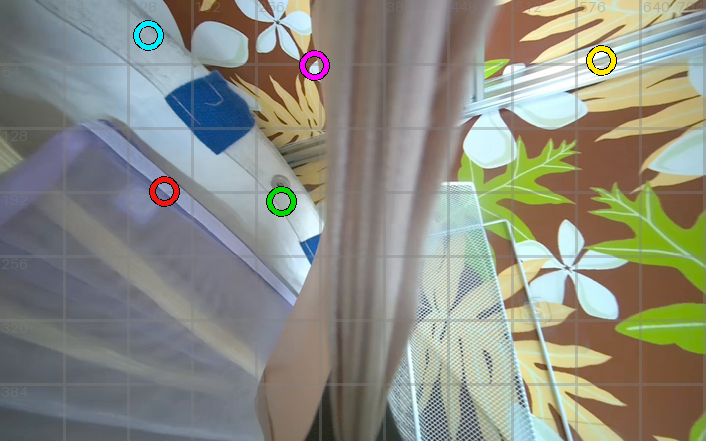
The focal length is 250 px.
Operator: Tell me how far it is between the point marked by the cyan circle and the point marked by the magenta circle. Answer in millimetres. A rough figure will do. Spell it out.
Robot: three hundred four millimetres
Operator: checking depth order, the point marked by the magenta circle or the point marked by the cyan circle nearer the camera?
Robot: the point marked by the cyan circle
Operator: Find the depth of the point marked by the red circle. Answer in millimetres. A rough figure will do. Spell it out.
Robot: one hundred seventy-five millimetres
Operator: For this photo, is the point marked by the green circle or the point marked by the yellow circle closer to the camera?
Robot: the point marked by the green circle
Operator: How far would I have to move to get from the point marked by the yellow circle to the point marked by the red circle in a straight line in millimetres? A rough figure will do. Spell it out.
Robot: five hundred twenty-seven millimetres
